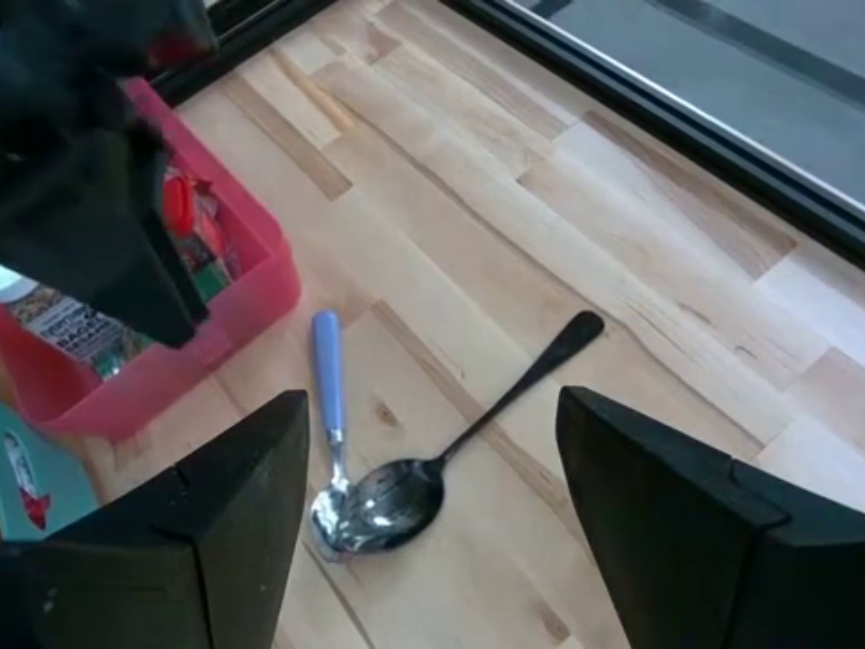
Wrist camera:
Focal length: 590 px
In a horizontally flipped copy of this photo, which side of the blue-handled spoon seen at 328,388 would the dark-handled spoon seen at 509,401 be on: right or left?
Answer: left
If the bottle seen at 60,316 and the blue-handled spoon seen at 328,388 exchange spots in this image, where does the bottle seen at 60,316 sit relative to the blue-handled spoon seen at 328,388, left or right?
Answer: right
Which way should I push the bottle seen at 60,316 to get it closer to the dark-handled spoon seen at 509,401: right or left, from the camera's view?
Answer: right
